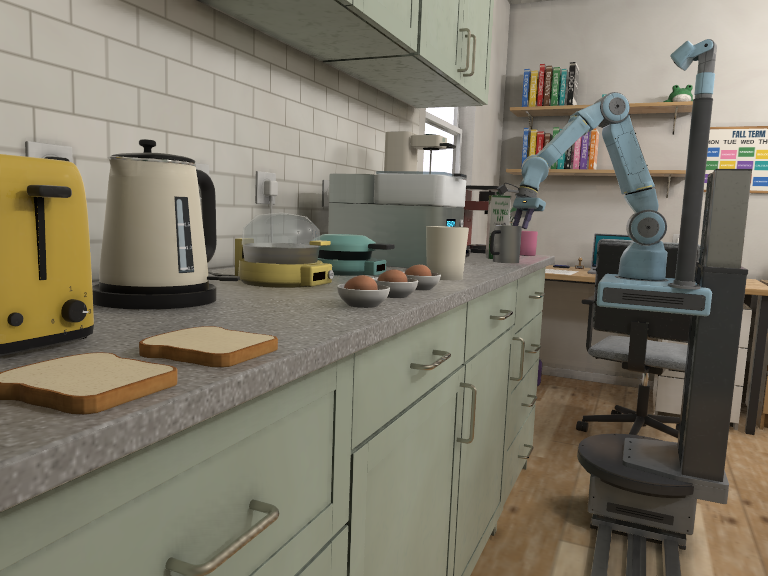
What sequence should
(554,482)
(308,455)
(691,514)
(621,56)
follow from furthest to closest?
(621,56)
(554,482)
(691,514)
(308,455)

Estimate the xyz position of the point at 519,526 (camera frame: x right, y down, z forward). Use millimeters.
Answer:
(468, 824, 2064)

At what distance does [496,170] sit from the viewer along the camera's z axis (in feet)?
13.017

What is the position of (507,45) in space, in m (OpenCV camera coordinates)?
(0.817, -1.604, 3.951)

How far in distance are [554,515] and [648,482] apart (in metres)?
0.405

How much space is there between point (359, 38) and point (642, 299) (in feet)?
3.710

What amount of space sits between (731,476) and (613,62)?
2.495 meters

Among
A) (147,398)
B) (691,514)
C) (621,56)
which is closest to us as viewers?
(147,398)

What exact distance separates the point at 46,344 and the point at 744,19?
4.033 meters

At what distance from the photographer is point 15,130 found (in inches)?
37.59

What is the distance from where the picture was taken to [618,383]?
12.729 ft

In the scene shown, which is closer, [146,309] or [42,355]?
[42,355]

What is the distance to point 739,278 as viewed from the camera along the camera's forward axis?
1.785 meters

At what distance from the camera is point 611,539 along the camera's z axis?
2.003 metres

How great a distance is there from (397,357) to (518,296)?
1.035 m

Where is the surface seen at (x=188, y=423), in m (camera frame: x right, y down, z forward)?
(-0.158, 0.109, 0.482)

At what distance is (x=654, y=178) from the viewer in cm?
368.5

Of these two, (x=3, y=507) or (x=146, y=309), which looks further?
(x=146, y=309)

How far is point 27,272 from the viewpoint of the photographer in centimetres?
56.6

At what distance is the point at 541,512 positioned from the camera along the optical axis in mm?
2168

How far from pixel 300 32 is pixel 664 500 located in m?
1.778

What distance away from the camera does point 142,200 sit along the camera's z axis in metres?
0.840

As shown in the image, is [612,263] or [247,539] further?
[612,263]
